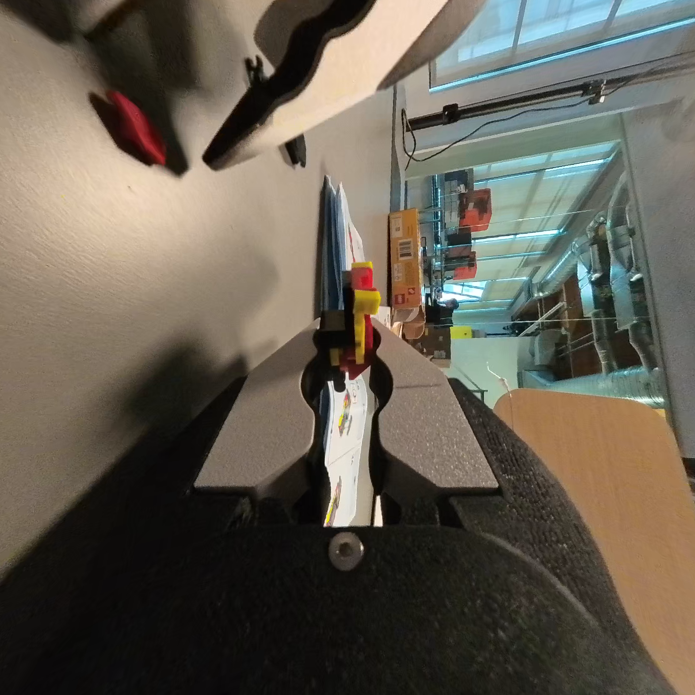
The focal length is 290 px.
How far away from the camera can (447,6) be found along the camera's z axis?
3.91 inches

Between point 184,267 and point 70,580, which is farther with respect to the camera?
point 184,267

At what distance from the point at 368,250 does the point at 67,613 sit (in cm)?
33.1

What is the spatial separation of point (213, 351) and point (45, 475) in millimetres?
54

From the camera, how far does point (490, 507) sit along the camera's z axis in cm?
6.0

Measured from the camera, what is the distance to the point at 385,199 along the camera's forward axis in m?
0.446

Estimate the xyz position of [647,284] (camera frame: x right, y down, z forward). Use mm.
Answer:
(2470, -516, 2411)

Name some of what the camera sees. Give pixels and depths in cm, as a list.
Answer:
- orange cardboard box [406,258]: 45.5 cm

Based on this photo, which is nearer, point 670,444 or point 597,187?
point 670,444

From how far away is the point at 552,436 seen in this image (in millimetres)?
388

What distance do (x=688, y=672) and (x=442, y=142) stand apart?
3.645 m

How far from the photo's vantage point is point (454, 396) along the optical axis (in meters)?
0.088

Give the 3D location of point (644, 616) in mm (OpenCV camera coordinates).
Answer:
(325, 294, 320)

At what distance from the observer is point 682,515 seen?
1.170ft

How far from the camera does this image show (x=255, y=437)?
0.076m

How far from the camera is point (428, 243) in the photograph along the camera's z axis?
4859 millimetres

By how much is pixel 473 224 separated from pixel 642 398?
2697 millimetres
